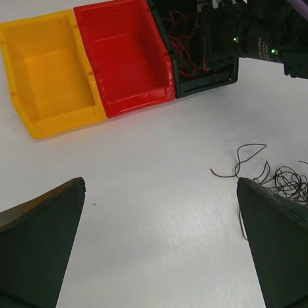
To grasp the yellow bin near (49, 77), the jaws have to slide left.
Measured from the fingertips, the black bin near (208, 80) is 13 inches away.
